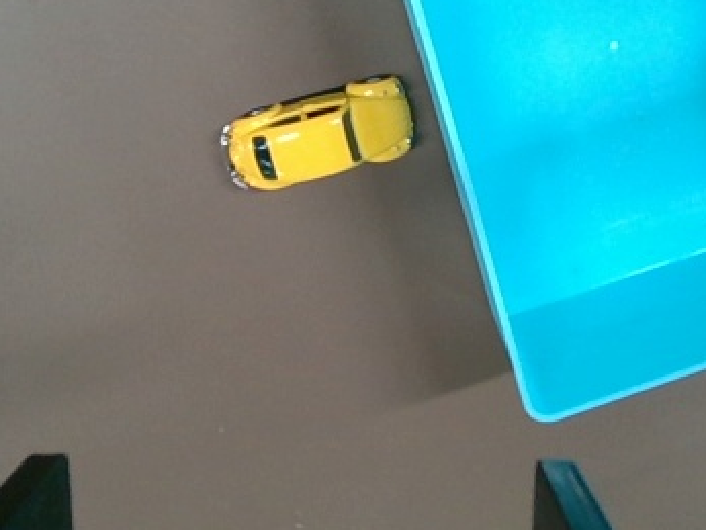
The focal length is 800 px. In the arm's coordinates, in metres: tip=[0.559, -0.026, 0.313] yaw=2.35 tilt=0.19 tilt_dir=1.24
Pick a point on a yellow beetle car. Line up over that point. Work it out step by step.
Yellow beetle car: pixel (314, 136)
Where the gripper would land: (292, 148)
Offset right in the image ≈ 0.013 m
Offset up in the image ≈ 0.007 m
Image right, in the arm's axes = (cos(yaw), sin(yaw)) = (cos(2.35), sin(2.35)) = (-0.703, 0.711)
Image up, in the arm's axes = (-sin(yaw), cos(yaw)) = (-0.711, -0.703)
Move = offset right * image right + offset up * image up = 0.013 * (-0.703, 0.711) + 0.007 * (-0.711, -0.703) = (-0.014, 0.004) m
New position = tip + move = (0.559, -0.026) + (-0.014, 0.004) = (0.545, -0.022) m
Length of the move = sqrt((-0.014)^2 + 0.004^2) = 0.015 m
Lined up before moving (within 0.02 m)? 0.015 < 0.02, so yes
